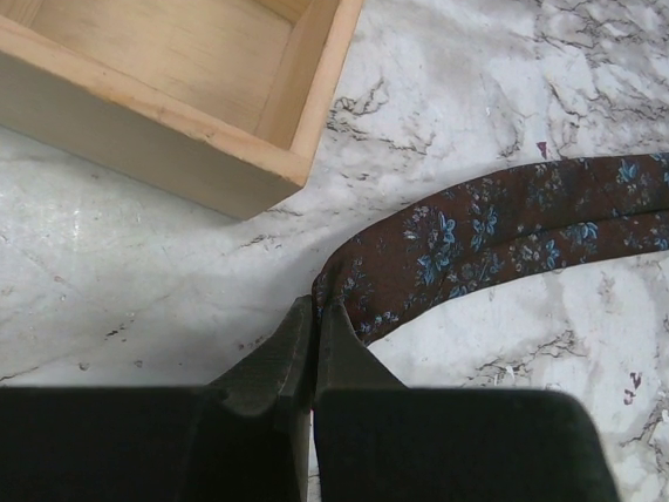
Input: distance from camera to pixel (268, 395)?
Output: approximately 74 millimeters
Input: From this vantage point, how far off is pixel (554, 304)?
Output: approximately 223 millimeters
Input: Say the depth of pixel (349, 244).
Output: approximately 159 millimeters
Input: I need to know which of pixel (657, 146) and pixel (499, 28) is farther from the camera.
Output: pixel (657, 146)
Input: What is the depth value of pixel (0, 413)?
Output: approximately 33 millimeters
